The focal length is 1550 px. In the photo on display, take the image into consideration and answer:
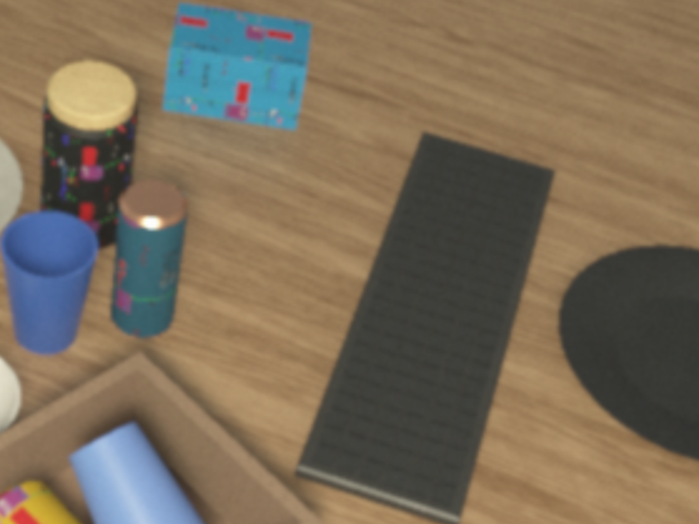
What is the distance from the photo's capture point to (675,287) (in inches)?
54.97

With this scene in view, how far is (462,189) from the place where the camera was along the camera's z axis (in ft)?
4.681

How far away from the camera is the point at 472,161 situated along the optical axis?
1457 mm

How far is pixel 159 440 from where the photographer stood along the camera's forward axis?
1.159 m

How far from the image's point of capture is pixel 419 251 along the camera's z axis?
53.48 inches

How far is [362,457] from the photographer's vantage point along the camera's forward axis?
3.900 feet

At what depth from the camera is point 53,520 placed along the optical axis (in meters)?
1.040

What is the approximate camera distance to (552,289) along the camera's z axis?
1.378 m
